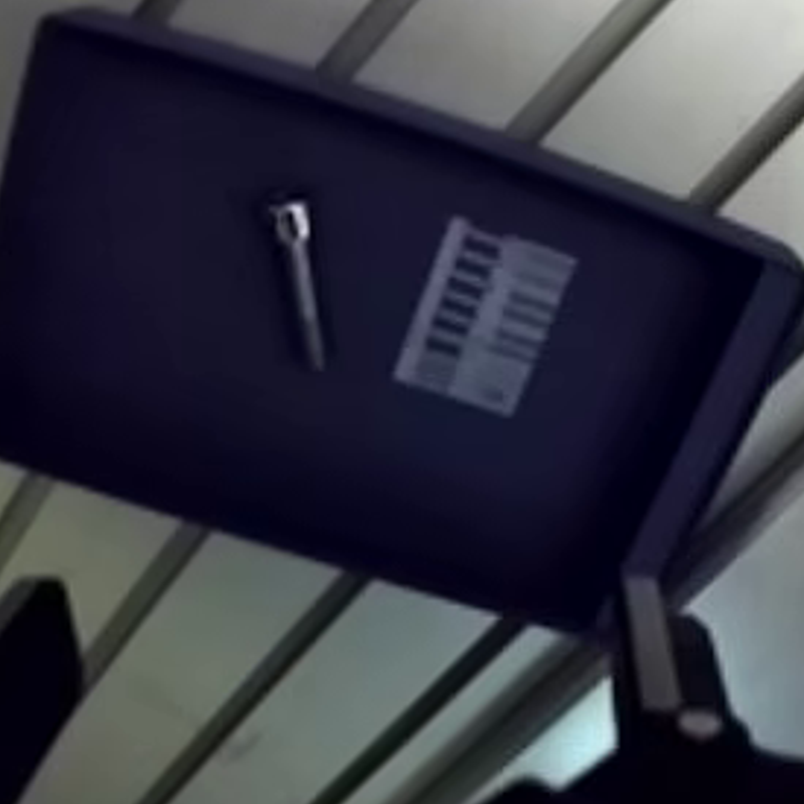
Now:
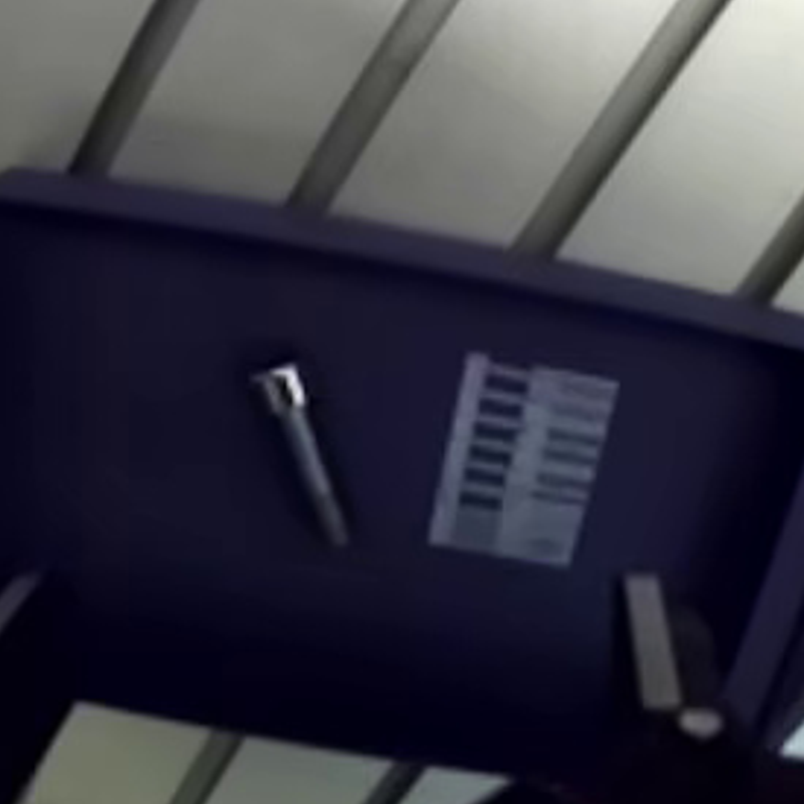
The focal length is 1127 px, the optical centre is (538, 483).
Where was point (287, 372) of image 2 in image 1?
[297, 208]
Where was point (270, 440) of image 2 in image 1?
[271, 266]
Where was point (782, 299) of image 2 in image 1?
[727, 210]
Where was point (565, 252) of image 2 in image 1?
[548, 142]
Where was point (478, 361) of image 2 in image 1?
[460, 223]
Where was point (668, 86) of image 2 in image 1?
[650, 19]
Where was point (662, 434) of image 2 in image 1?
[607, 309]
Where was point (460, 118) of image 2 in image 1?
[475, 17]
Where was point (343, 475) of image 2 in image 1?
[329, 307]
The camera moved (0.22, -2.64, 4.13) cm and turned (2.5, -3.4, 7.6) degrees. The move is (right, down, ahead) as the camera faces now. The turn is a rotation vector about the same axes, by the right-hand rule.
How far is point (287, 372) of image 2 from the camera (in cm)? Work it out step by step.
Same point in image 1: (297, 208)
Lens distortion: too large to triangulate
Depth ≈ 24.3 cm
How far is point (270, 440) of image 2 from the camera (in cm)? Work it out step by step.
Same point in image 1: (271, 266)
Lens distortion: too large to triangulate
Depth ≈ 26.3 cm
